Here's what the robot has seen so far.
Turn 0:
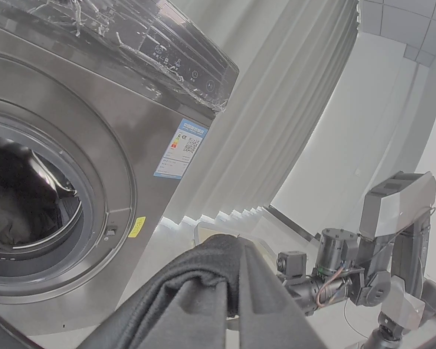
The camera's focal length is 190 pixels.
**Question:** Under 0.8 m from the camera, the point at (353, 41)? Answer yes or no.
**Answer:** no

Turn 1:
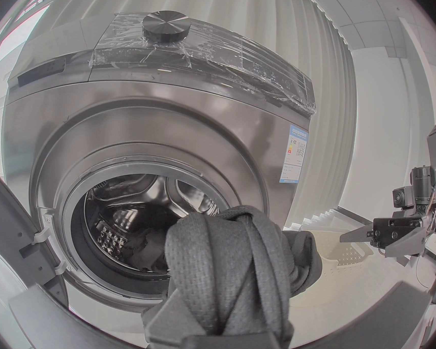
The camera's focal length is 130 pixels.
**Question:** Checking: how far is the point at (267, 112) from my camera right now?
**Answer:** ~0.19 m

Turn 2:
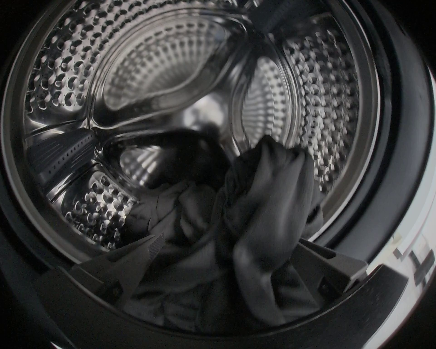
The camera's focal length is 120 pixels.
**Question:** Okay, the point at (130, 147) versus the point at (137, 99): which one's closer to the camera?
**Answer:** the point at (137, 99)

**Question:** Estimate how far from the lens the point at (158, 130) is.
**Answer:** ~0.21 m

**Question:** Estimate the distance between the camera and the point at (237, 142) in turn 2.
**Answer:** ~0.25 m

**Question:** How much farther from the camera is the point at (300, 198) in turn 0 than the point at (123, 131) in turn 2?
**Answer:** 2.20 m

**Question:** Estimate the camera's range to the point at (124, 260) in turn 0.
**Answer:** ~0.39 m

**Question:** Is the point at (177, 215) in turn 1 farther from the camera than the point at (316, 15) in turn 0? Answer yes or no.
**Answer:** no

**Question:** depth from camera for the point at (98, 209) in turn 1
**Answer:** ~0.36 m

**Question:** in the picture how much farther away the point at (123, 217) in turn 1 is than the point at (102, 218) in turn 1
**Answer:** ~0.06 m

